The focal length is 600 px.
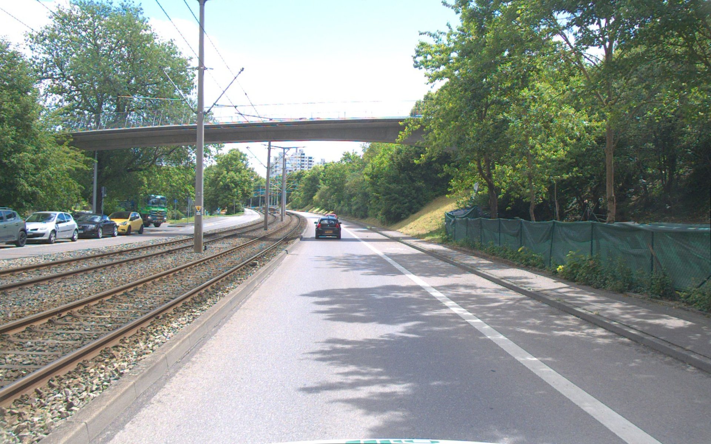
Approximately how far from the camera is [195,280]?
1575 centimetres

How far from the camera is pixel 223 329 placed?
837cm

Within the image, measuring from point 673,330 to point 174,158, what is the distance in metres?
45.4

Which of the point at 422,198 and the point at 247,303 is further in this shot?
the point at 422,198

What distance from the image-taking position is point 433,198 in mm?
58745

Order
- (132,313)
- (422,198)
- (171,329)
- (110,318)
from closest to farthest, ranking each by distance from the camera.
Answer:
(171,329)
(110,318)
(132,313)
(422,198)

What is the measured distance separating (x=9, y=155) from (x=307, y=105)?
17.9 metres

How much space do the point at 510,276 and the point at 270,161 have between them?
4134 cm

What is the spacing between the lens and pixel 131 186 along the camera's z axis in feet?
160

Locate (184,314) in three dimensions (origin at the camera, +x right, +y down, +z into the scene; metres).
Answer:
(-3.01, 1.56, 10.17)

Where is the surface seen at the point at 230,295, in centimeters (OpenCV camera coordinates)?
(-247, 139, 1131)

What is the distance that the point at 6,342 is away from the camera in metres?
7.64

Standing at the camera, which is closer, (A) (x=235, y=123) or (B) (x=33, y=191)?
(B) (x=33, y=191)

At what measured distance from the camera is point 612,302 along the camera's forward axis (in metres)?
10.8

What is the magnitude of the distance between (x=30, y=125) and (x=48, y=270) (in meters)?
18.9

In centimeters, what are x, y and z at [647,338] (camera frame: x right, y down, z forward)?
(372, 149, 777)

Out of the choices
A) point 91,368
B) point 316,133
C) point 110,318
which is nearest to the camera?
point 91,368

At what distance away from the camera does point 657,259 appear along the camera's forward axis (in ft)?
36.6

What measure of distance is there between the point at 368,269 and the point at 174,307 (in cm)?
871

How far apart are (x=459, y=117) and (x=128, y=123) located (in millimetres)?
34344

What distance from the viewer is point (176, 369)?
6140mm

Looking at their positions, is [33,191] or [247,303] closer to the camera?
[247,303]

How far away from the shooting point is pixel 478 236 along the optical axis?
2591 centimetres
